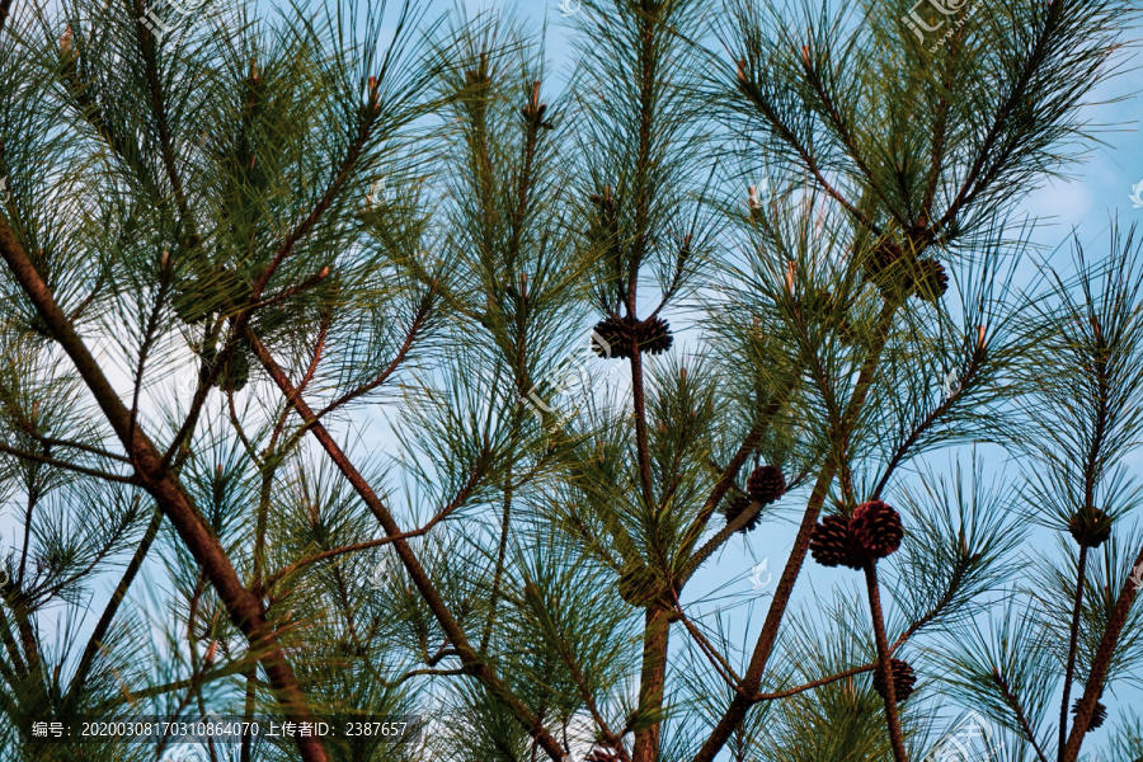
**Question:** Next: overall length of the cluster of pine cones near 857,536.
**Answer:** 0.10 metres

